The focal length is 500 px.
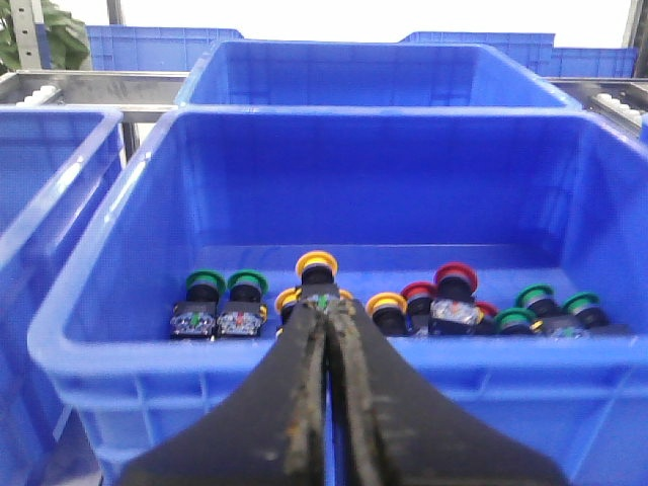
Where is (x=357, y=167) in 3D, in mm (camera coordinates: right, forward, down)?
(35, 519, -55)

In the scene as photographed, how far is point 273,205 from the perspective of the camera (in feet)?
1.770

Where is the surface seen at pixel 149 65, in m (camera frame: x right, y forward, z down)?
(-0.501, 1.428, -0.443)

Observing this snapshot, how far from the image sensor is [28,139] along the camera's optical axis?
486 mm

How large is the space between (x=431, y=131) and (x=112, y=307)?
1.117 feet

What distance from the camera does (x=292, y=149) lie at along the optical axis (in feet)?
1.659

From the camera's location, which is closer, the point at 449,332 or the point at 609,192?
the point at 449,332

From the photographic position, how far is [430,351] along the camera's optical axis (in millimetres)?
232

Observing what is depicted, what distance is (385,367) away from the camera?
0.092 metres

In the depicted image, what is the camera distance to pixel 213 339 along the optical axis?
0.411 meters

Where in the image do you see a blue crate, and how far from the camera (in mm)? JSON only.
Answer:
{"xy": [355, 171], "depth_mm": 522}

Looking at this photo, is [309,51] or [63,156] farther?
[309,51]

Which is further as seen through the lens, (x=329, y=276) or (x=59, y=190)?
(x=329, y=276)

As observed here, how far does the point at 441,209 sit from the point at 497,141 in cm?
9.3

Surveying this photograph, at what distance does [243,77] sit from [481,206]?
437mm

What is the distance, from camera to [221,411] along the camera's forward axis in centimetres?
7.7

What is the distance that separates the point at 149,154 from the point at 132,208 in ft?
0.215

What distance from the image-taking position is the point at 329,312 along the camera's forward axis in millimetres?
125
